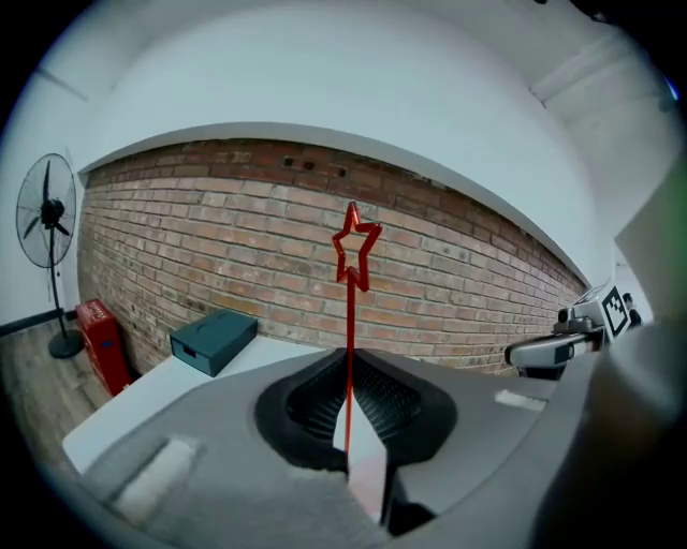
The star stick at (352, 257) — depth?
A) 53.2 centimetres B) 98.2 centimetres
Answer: A
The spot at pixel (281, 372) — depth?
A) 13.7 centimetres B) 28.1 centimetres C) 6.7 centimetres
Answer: C
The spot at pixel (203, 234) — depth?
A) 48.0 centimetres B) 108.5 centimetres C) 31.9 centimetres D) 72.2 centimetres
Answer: A
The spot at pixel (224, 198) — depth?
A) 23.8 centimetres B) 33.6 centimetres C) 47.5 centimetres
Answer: C
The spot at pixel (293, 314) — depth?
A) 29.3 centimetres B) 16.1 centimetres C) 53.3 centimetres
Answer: C
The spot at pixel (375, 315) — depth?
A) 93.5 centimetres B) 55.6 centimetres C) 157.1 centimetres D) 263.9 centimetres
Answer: B
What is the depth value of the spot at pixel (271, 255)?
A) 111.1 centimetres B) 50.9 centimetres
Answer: B
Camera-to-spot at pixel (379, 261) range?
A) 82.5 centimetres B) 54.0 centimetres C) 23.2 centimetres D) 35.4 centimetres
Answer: B
